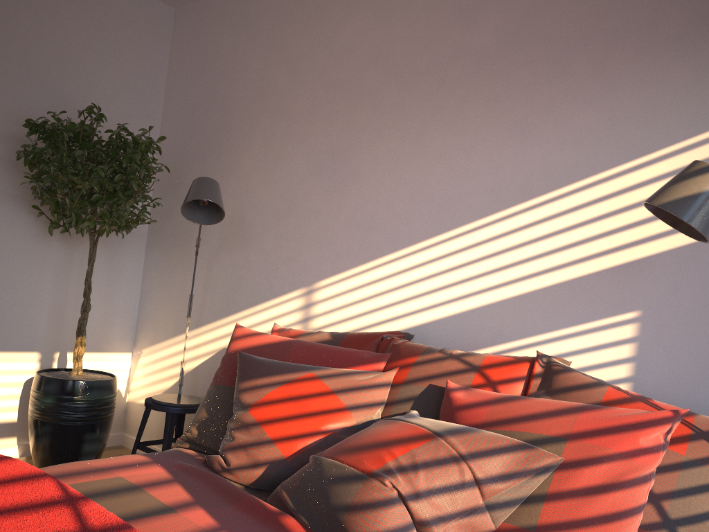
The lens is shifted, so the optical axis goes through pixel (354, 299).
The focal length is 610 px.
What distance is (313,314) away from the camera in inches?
122

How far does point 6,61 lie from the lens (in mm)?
3305

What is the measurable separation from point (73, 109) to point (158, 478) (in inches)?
105

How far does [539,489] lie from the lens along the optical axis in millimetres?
1580

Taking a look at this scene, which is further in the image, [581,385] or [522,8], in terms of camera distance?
[522,8]

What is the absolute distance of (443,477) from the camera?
153cm

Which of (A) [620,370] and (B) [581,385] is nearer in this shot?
(B) [581,385]

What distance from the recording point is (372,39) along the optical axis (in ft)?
9.86

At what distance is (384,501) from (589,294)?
1.24 m

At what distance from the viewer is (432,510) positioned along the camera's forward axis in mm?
1487

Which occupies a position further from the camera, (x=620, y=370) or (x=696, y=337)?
(x=620, y=370)

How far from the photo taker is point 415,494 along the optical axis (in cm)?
149

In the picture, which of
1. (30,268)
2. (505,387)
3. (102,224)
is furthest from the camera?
(30,268)

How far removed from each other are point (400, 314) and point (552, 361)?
81 centimetres

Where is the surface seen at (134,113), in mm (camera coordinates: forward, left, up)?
(3914, 1404, 1186)

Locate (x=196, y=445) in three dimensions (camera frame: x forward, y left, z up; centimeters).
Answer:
(236, 61, -56)

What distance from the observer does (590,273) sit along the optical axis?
7.47ft

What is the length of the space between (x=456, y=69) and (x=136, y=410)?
2.86 m

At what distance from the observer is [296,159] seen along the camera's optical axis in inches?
128

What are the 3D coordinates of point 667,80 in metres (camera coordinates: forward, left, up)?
(2.16, -1.11, 0.77)

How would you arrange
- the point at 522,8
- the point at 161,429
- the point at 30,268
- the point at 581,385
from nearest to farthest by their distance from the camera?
1. the point at 581,385
2. the point at 522,8
3. the point at 30,268
4. the point at 161,429

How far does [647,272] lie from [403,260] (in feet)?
3.39

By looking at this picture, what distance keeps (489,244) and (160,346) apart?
7.53 feet
